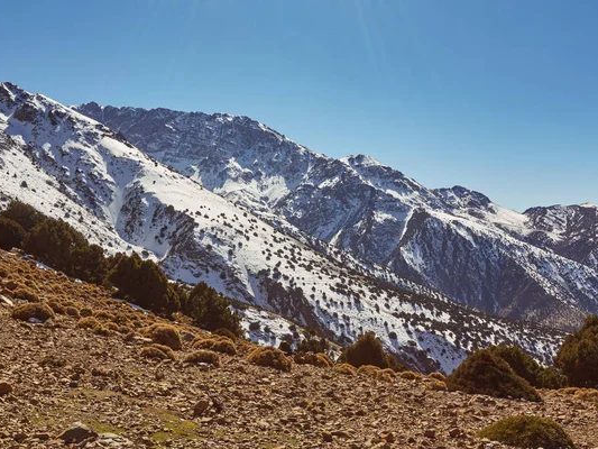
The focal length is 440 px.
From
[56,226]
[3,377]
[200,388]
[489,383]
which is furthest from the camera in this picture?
[56,226]

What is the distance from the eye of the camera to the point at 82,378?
13210 mm

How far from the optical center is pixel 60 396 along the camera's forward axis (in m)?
11.3

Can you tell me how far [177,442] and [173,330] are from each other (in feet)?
47.1

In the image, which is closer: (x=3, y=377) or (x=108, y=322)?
(x=3, y=377)

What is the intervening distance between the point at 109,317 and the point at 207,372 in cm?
1180

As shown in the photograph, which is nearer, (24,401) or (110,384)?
(24,401)

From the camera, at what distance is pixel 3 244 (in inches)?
1956

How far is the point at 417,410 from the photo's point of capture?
1620cm

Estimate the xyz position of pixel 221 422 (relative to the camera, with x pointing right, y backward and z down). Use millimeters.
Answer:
(-2023, -11553, 5184)

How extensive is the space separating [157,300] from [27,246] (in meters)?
18.0

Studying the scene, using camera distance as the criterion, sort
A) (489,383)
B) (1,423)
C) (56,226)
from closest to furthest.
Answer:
(1,423) < (489,383) < (56,226)

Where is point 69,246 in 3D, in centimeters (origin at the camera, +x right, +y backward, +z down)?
(-2748, -5302, 262)

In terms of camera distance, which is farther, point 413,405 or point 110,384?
point 413,405

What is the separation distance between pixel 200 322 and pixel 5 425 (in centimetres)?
3722

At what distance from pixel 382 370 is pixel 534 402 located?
8.52 m

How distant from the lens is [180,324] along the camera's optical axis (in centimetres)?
3598

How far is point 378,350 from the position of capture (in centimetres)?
3457

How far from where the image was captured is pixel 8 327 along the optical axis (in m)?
18.1

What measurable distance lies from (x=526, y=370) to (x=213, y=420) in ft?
83.9

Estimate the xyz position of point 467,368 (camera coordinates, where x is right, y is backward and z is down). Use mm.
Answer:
(8827, -22954, 7559)

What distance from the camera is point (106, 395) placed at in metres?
12.2

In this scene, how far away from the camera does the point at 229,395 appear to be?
14330 millimetres
